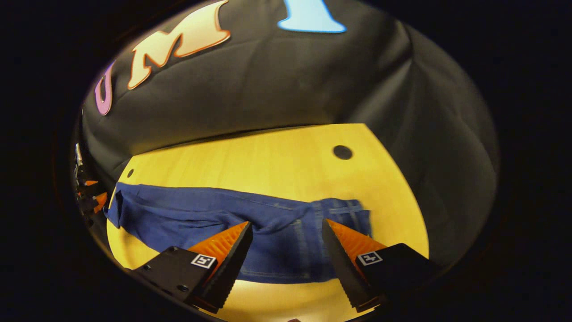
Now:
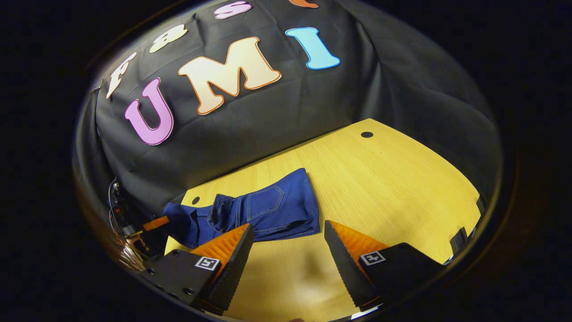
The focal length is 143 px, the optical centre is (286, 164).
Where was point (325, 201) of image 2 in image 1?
hidden
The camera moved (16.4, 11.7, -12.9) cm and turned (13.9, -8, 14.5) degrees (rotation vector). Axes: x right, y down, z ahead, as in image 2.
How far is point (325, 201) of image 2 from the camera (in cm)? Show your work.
Same point in image 1: hidden, so can't triangulate
Depth: about 39.5 cm
